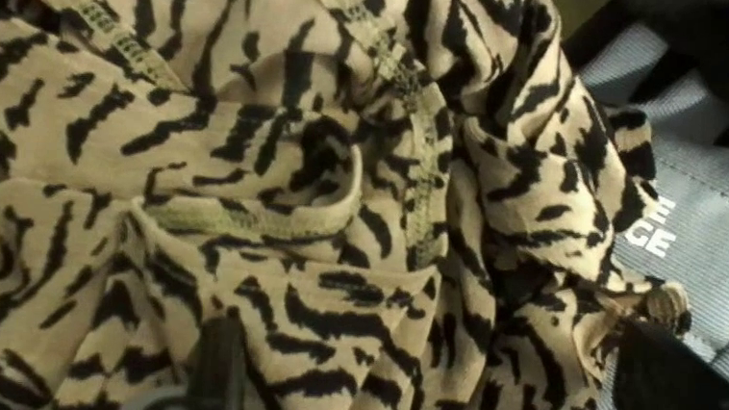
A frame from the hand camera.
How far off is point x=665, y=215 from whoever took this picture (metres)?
About 0.197 metres from the camera.
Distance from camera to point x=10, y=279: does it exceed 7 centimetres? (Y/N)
Y
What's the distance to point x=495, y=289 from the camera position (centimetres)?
It's 18.6 centimetres away.
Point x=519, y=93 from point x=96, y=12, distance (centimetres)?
Best guess: 10.0 centimetres.
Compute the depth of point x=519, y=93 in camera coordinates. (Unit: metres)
Approximately 0.177 metres.
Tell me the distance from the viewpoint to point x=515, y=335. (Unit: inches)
It's roughly 7.1 inches from the lens.
